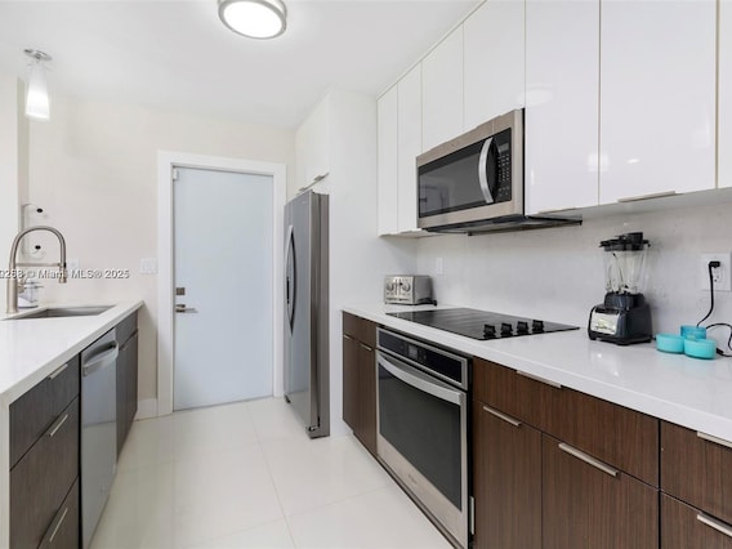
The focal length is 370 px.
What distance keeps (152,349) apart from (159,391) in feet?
1.07

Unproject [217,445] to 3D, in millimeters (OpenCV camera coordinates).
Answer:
(-972, 1119, 2459)

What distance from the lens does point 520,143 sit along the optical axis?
1483 millimetres

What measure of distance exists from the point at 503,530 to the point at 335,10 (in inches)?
89.1

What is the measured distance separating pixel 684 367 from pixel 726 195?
0.51 metres

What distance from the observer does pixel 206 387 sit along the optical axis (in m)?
3.11

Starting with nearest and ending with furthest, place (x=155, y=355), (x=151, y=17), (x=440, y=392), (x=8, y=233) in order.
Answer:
(x=440, y=392)
(x=151, y=17)
(x=8, y=233)
(x=155, y=355)

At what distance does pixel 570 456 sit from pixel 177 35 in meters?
2.54

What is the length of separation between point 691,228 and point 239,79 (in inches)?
100

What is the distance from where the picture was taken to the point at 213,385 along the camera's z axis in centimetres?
313

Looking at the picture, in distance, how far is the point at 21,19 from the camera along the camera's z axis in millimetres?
1885

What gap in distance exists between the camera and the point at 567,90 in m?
1.30

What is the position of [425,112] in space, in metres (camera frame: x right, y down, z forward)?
(0.35, -0.93, 2.13)

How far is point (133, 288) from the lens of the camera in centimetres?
285

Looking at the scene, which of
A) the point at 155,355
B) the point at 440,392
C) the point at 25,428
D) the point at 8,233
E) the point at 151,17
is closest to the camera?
the point at 25,428

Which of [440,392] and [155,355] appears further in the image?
[155,355]

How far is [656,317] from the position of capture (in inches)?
53.3

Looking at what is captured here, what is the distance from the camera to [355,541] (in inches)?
62.2

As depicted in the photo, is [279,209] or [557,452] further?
[279,209]

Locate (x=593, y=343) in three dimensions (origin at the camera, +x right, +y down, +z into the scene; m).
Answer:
(0.82, 0.25, 1.31)

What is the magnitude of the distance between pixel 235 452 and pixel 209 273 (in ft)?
4.72

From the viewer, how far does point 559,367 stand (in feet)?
3.35

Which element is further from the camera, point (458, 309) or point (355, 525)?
point (458, 309)
